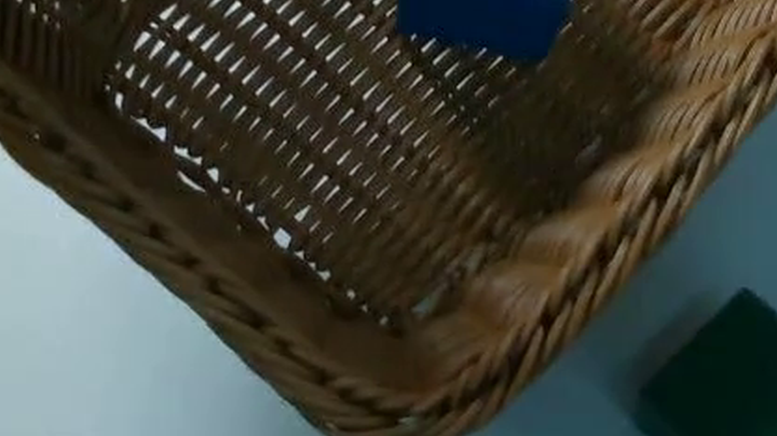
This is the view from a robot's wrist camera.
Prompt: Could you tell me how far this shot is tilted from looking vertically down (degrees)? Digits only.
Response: 23

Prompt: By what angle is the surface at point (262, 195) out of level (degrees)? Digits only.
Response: 29

